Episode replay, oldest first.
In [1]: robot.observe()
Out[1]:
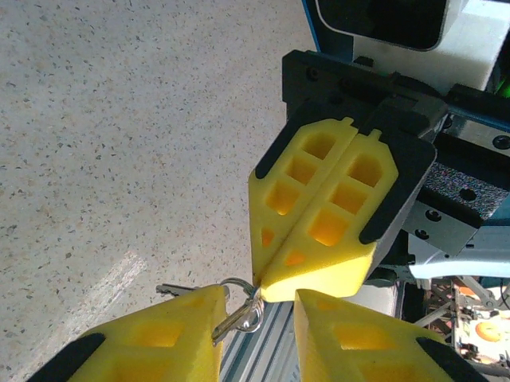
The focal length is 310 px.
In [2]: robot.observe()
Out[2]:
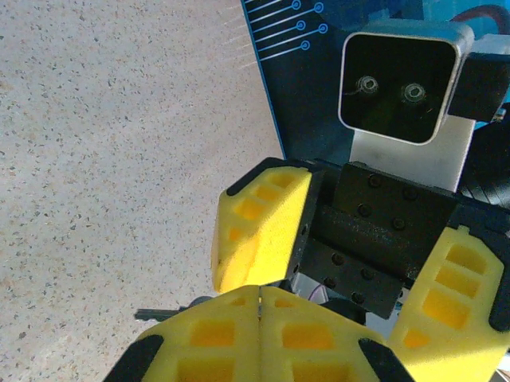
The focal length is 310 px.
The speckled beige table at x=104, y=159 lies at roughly 10 inches from the camera.
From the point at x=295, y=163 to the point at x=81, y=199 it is 7 inches.
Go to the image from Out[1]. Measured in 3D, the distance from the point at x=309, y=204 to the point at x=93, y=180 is 7 inches.
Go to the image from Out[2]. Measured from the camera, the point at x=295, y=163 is 6 inches away.
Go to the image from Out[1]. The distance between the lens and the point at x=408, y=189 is 4 inches.
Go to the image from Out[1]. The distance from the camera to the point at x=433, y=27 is 3 inches.
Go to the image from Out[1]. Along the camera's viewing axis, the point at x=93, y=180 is 9 inches out.
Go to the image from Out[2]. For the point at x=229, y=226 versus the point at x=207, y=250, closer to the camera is the point at x=229, y=226.
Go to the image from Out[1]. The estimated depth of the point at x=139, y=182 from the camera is 10 inches.
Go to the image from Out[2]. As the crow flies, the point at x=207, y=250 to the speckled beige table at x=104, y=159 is 6 inches.
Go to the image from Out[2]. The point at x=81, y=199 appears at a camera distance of 9 inches.
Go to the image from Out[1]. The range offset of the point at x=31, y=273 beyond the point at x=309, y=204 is 3 inches.
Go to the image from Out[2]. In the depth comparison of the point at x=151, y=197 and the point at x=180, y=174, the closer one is the point at x=151, y=197.
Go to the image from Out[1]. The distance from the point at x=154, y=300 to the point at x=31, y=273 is 4 inches.
